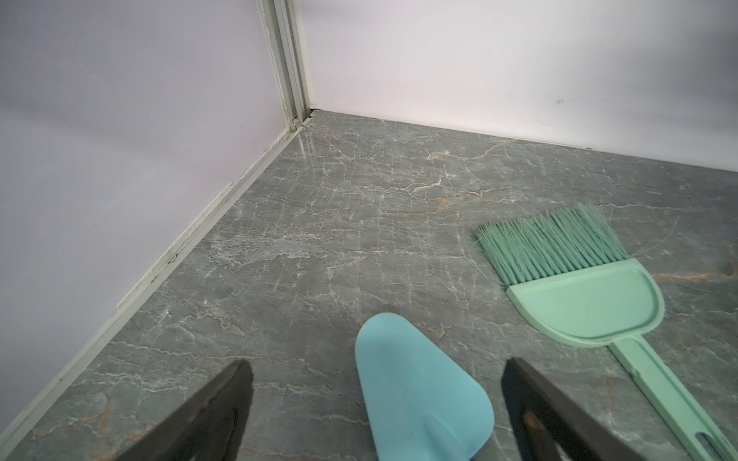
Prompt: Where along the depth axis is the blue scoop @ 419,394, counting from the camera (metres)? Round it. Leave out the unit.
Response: 0.16

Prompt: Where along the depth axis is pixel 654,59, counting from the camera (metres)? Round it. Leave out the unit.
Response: 0.31

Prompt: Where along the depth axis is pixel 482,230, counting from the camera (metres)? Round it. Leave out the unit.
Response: 0.25

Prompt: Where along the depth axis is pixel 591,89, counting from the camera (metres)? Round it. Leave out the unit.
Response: 0.34

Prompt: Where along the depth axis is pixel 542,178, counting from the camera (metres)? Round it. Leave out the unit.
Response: 0.31

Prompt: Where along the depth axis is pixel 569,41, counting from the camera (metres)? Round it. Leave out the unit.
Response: 0.32

